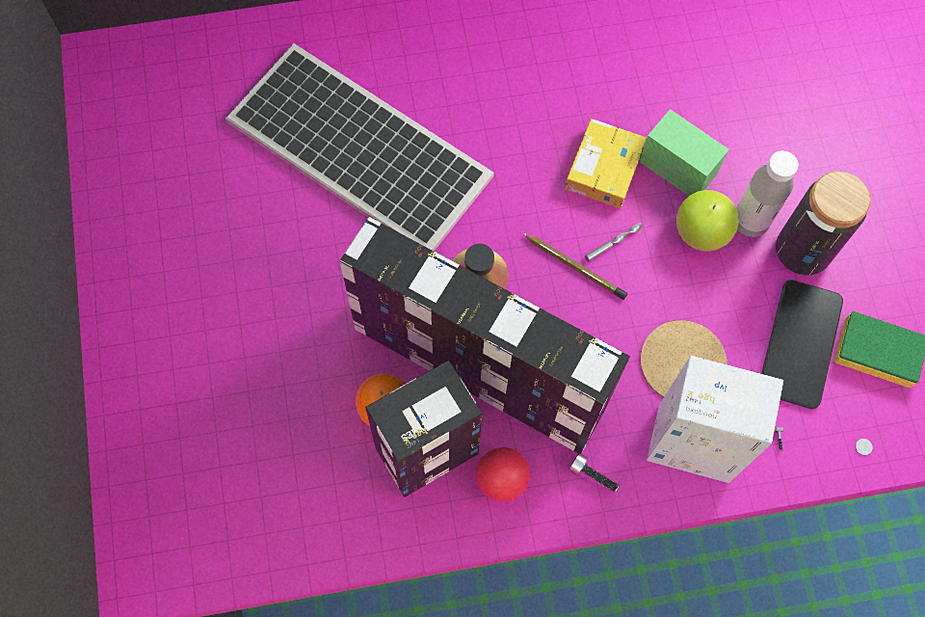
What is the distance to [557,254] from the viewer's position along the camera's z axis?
1.325 m

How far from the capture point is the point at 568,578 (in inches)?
83.93

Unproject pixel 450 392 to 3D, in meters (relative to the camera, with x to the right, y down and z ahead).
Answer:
(-0.011, 0.080, 1.101)

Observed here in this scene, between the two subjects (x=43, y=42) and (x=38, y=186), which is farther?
(x=43, y=42)

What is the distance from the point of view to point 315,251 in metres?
1.333

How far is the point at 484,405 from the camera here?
127.1 centimetres

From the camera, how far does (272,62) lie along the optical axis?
55.95 inches

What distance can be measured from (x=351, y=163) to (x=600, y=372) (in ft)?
1.466

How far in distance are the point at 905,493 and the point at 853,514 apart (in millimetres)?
112

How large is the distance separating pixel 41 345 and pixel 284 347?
26.4 cm

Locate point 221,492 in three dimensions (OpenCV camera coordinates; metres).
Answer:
(-0.258, 0.196, 1.234)

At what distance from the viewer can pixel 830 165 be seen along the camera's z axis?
1380mm

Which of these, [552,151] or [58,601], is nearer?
[58,601]

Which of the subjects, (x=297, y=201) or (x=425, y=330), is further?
(x=297, y=201)

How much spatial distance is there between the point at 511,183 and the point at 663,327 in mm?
247

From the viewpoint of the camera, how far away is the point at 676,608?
211.5 cm

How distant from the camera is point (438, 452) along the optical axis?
1.137 meters
